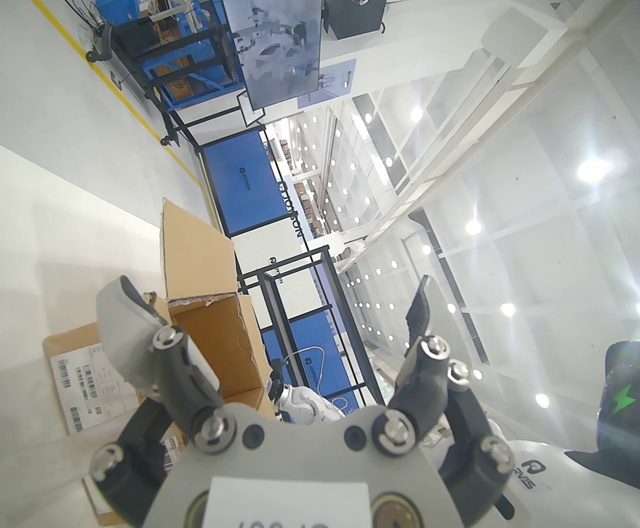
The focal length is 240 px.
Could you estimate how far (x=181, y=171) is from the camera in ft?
9.258

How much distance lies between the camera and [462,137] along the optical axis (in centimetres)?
392.7

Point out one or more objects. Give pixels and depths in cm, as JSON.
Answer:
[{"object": "box", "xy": [210, 339], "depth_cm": 55.0}]

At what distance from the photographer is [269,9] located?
1808 millimetres

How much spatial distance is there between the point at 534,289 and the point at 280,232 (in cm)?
434.8

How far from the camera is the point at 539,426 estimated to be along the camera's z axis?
12.892 ft

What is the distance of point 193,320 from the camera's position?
55.5 centimetres

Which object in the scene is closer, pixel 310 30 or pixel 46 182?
pixel 46 182

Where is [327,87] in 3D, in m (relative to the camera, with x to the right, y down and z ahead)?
(0.320, -2.627, 3.389)

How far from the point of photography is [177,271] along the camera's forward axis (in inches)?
11.33

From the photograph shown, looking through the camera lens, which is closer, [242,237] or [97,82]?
[97,82]

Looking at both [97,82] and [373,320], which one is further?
[373,320]

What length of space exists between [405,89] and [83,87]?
15.368 feet

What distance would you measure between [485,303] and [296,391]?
5.115 meters

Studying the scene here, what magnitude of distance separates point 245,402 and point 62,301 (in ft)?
1.168

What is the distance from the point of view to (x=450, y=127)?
13.403ft

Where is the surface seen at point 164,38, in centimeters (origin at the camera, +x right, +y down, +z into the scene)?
(-141.8, -231.6, 221.3)

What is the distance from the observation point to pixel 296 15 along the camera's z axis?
6.271ft
